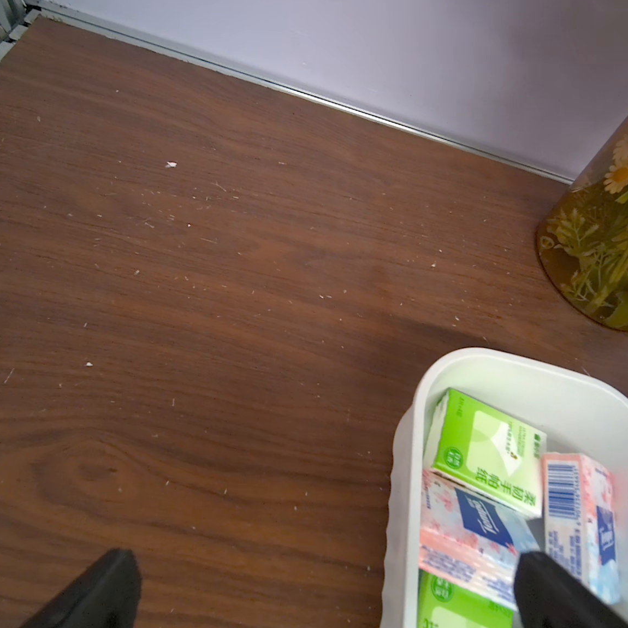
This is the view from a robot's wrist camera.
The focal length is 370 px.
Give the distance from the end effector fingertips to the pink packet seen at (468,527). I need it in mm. 126 millimeters
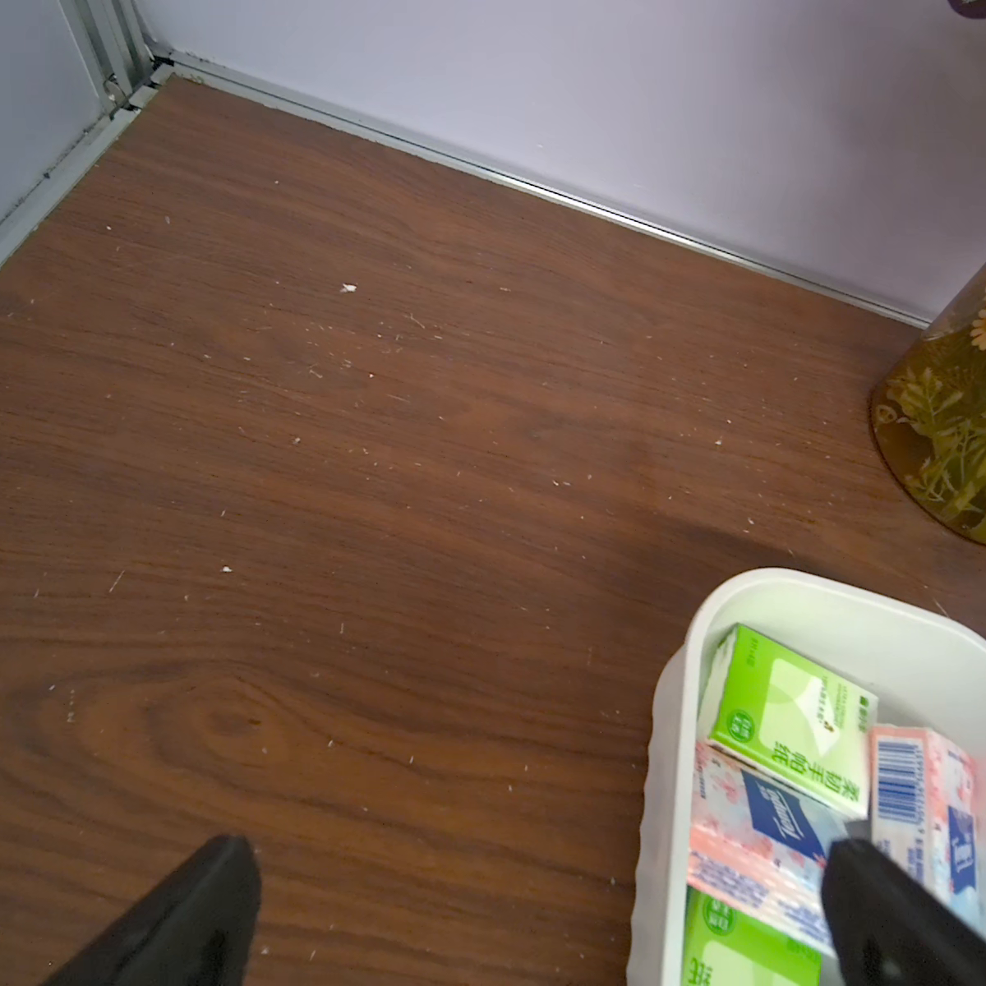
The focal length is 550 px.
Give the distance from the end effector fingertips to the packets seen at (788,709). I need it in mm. 181 millimeters
